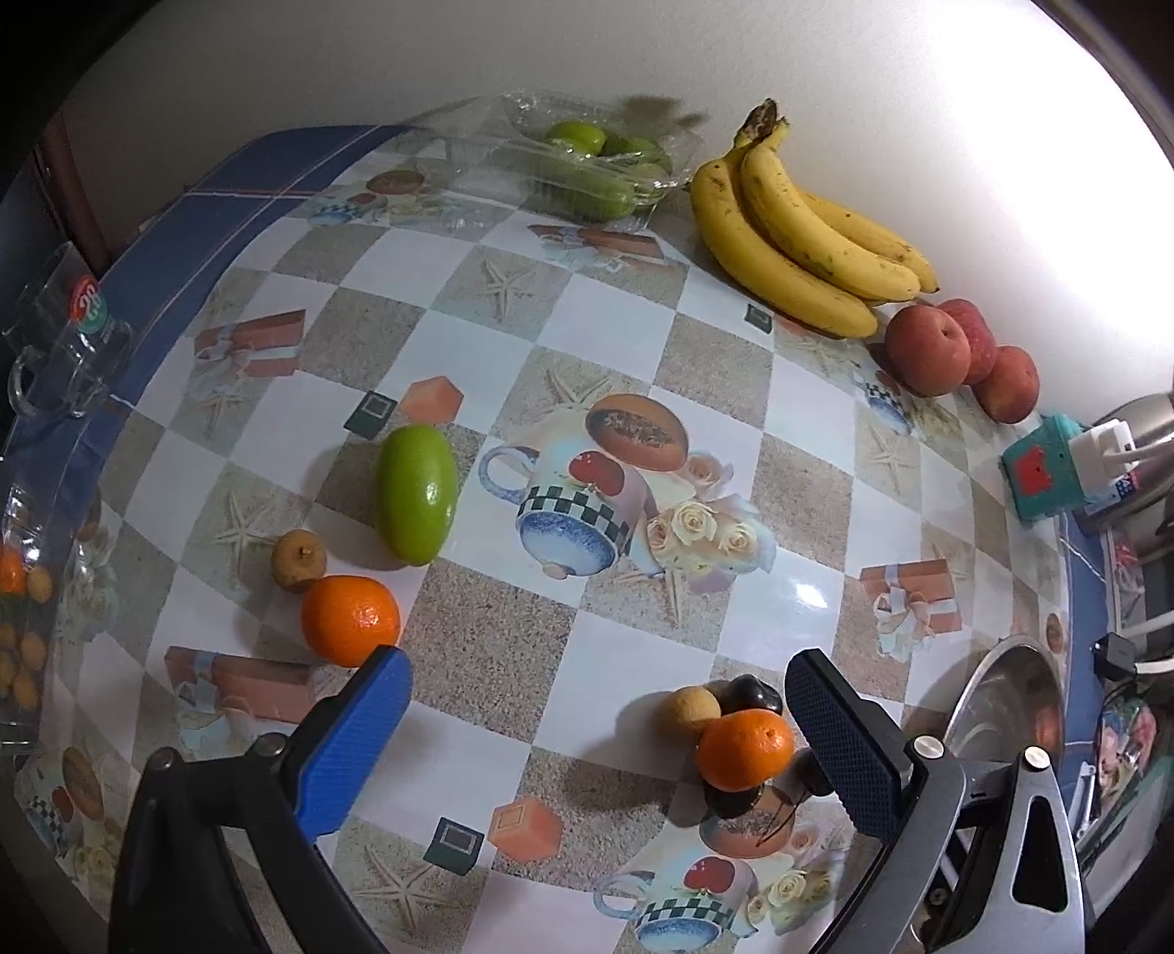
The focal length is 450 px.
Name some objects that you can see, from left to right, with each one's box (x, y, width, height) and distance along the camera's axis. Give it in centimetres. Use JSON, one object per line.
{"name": "green mango", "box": [374, 425, 85, 141], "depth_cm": 15.9}
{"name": "clear plastic fruit container", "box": [392, 91, 317, 140], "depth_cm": 23.1}
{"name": "green lime", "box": [544, 120, 64, 36], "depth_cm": 27.0}
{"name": "green mango", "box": [566, 169, 71, 53], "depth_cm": 24.5}
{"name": "green mango", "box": [600, 134, 72, 40], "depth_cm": 26.1}
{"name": "yellow banana bunch", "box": [690, 100, 188, 238], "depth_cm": 24.4}
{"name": "dark purple grape", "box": [702, 781, 63, 38], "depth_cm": 15.1}
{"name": "dark purple grape", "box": [718, 674, 65, 41], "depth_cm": 16.6}
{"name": "yellow banana bunch", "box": [740, 119, 180, 183], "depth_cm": 22.3}
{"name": "yellow banana bunch", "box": [801, 190, 138, 103], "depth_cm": 24.2}
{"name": "red peach", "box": [885, 305, 85, 91], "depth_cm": 24.2}

